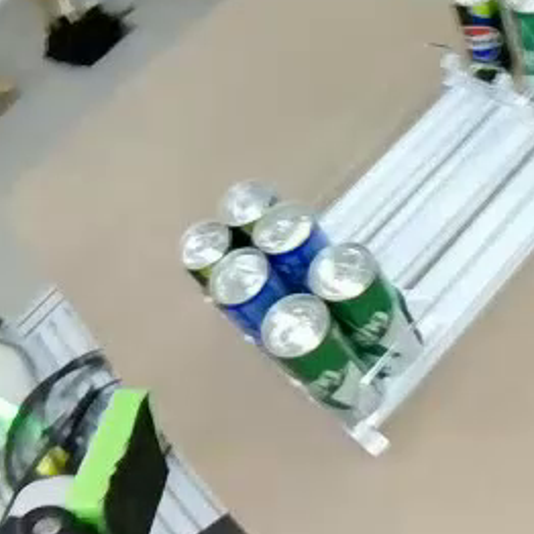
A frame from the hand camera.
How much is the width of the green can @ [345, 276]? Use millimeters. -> 47 mm
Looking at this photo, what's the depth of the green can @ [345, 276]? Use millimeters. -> 534 mm
